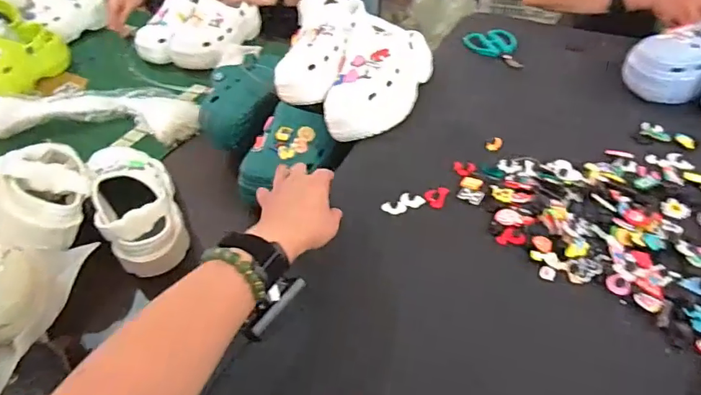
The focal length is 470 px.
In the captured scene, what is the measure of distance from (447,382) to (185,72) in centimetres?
91.1

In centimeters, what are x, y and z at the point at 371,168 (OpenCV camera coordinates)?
(3.0, -4.0, 65.5)

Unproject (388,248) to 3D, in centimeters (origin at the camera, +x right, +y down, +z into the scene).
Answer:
(4.5, 5.9, 55.3)

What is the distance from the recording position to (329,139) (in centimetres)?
76.5

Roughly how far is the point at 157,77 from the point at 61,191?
1.754 ft

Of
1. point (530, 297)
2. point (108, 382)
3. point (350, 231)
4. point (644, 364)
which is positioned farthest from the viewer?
point (350, 231)

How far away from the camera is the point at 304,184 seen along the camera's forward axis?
19.99 inches

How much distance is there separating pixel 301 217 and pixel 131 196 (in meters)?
0.41

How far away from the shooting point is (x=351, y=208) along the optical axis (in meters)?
0.59

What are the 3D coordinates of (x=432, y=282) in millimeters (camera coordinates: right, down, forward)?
(90, 94, 521)

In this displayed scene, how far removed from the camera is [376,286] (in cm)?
51.2

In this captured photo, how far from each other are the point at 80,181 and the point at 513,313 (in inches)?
23.60

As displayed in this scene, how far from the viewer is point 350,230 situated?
0.57 metres

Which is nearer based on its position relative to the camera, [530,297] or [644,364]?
[644,364]

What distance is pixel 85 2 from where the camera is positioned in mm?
1207

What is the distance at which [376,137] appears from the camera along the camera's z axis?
718mm

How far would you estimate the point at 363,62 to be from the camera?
2.375 ft

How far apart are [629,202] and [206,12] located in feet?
3.06

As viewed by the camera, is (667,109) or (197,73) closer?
(667,109)

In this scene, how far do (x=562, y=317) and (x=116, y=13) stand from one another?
1.21m

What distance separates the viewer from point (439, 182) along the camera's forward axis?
627 mm

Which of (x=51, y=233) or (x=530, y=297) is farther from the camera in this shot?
(x=51, y=233)

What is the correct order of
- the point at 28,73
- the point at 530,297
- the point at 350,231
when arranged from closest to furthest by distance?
the point at 530,297, the point at 350,231, the point at 28,73
